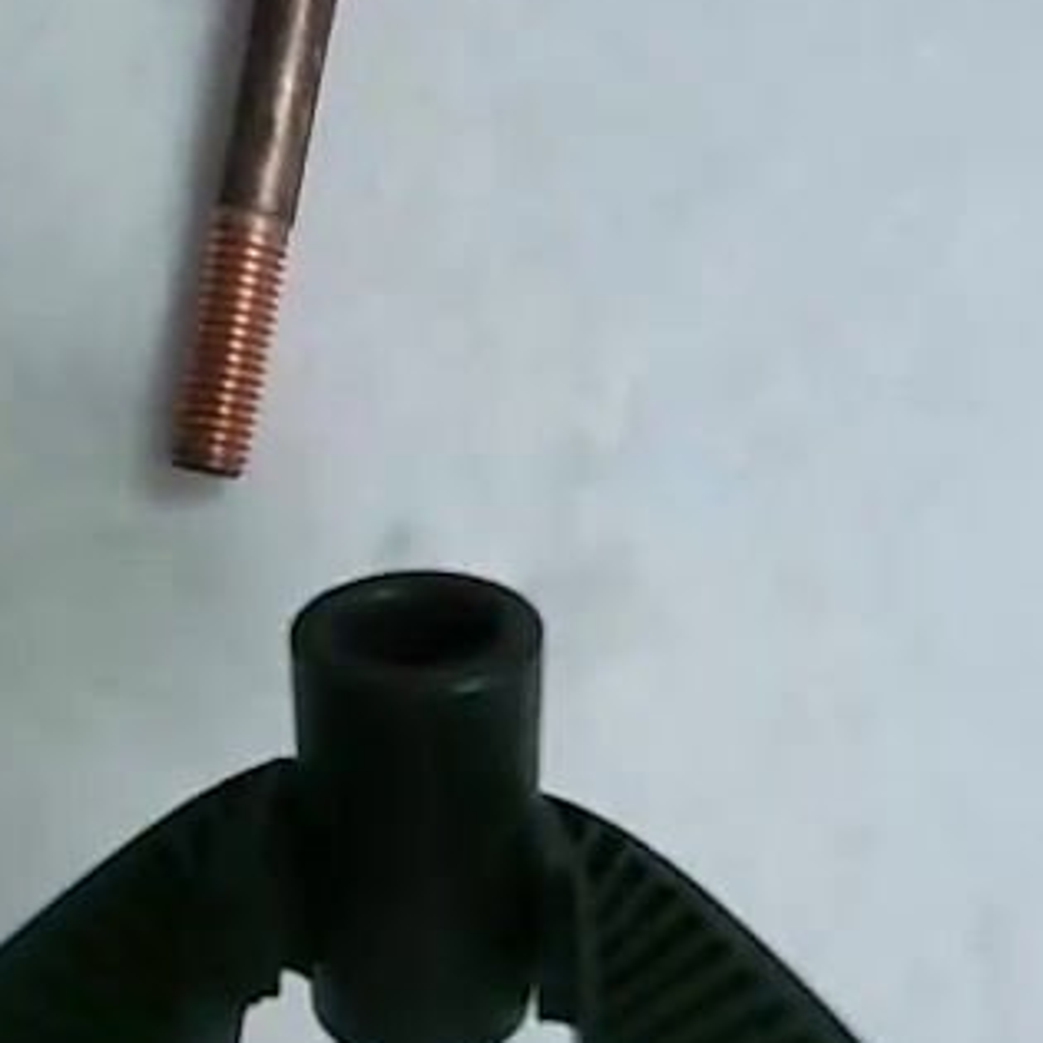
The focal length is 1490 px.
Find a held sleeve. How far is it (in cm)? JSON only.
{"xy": [422, 693], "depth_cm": 11.5}
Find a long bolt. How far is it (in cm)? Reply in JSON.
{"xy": [266, 167], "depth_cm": 17.1}
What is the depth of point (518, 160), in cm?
18.4
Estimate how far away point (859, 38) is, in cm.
19.1
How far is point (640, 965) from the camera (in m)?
0.11
